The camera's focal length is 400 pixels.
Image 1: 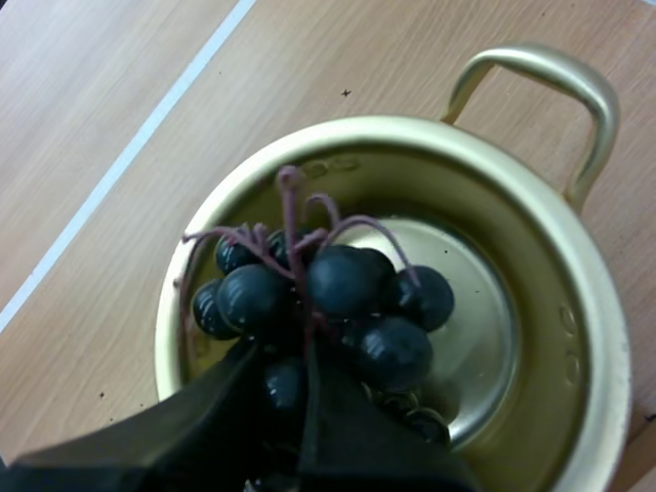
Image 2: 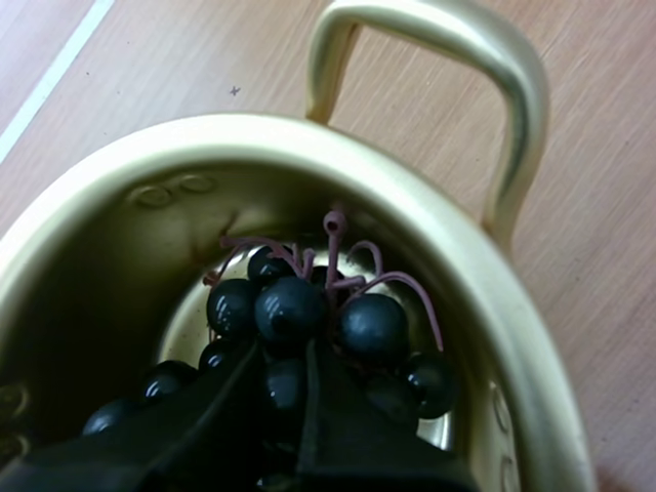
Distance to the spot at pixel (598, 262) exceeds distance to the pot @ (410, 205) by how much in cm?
5.4 centimeters
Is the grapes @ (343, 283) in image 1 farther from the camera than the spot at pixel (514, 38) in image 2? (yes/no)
Yes
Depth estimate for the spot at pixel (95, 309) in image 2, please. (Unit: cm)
13.7 centimeters
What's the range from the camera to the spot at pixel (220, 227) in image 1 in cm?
16.1 centimeters
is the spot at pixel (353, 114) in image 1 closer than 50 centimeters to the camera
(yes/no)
Yes
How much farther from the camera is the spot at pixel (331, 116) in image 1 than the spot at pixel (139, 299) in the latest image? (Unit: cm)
8.2 centimeters
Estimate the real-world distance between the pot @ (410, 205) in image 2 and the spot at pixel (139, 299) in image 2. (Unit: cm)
11.7 centimeters
